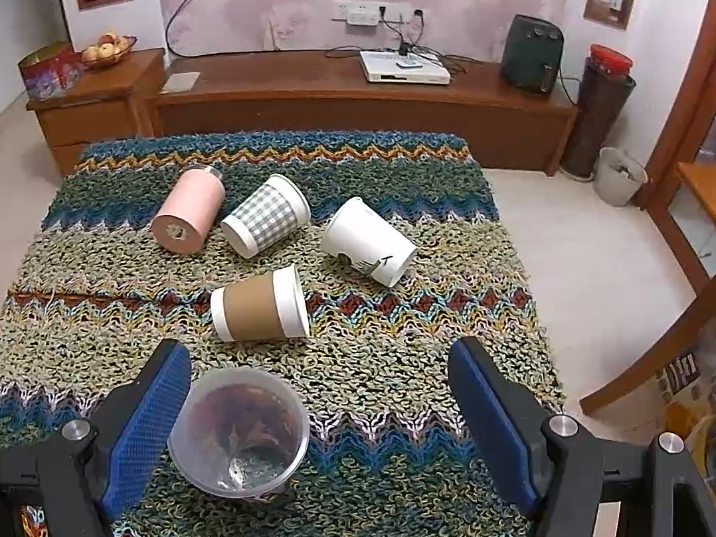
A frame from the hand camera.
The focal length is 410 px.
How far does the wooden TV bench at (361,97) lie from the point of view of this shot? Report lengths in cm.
about 140.2 cm
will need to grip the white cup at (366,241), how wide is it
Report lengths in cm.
about 5.9 cm
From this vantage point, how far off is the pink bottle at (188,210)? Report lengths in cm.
about 44.6 cm
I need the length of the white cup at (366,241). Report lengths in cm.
about 9.3 cm
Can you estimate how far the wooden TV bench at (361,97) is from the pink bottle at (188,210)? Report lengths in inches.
about 43.4 in
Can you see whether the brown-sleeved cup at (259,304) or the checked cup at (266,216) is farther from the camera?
the checked cup
